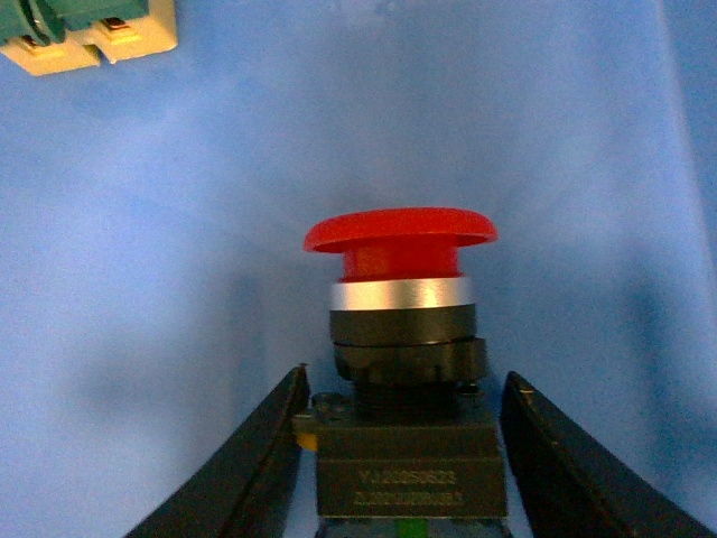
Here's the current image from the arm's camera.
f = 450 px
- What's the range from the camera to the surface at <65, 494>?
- 11.2 centimetres, roughly.
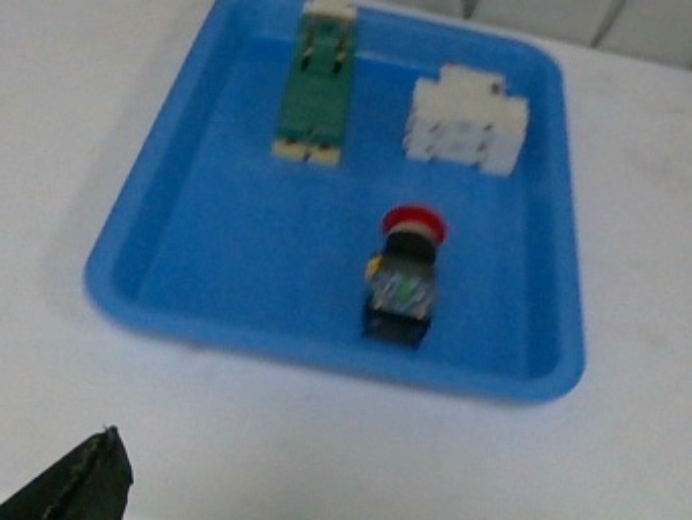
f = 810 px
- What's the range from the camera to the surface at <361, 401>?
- 41.1 centimetres, roughly.
